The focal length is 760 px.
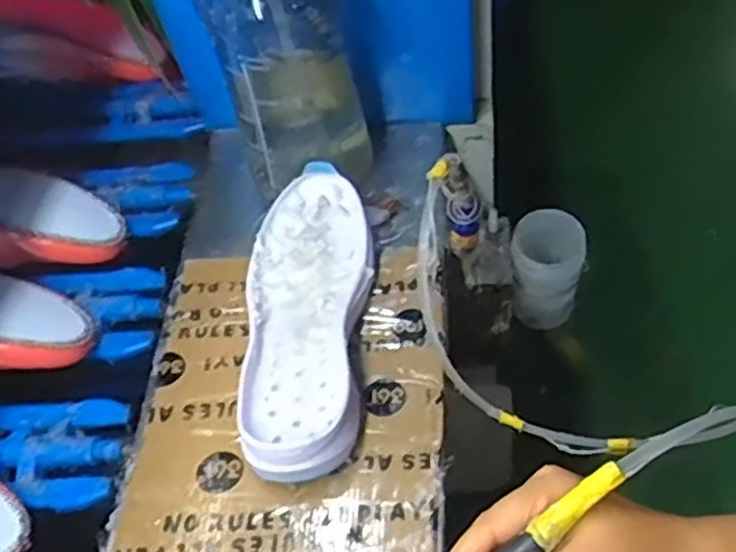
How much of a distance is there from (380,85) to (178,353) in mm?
340

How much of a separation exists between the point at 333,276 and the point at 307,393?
118 millimetres

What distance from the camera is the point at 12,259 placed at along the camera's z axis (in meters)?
0.768

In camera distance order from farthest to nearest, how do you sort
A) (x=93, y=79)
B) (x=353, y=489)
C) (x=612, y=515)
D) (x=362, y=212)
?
(x=93, y=79) → (x=362, y=212) → (x=353, y=489) → (x=612, y=515)

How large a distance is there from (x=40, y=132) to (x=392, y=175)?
45.1 cm

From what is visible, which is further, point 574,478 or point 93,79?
point 93,79

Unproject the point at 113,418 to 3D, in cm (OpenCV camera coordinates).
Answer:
(-21.4, 12.3, 68.1)

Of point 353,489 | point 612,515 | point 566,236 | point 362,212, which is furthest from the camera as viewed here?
point 566,236

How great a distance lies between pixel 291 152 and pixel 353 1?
160mm

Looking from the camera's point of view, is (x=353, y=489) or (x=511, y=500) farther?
(x=353, y=489)

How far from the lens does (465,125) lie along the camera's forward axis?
2.715ft

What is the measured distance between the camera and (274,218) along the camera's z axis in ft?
2.285

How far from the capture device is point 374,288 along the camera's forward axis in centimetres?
67.6

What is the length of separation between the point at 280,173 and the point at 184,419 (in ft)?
0.782

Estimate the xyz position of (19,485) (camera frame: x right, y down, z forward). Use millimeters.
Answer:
(-276, 169, 651)

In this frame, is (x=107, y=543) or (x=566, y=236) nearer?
(x=107, y=543)

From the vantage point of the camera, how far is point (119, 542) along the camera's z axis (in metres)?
0.565

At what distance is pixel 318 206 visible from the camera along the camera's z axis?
2.302 feet

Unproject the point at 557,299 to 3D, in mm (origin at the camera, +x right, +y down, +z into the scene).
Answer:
(199, 25, 777)

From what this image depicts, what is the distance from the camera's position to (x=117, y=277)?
0.780 meters

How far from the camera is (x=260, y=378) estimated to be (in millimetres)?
603

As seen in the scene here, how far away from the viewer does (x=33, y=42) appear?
925 millimetres

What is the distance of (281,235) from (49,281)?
0.245 metres
